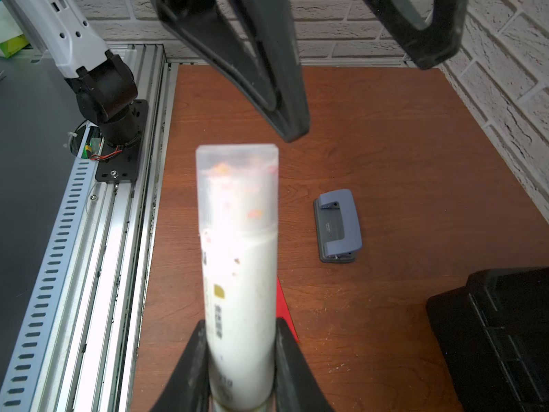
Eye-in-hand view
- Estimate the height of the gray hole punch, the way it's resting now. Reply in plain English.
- It stands 5.0 centimetres high.
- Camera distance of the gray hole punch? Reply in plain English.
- 37.1 centimetres, roughly.
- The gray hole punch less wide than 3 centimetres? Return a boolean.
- false
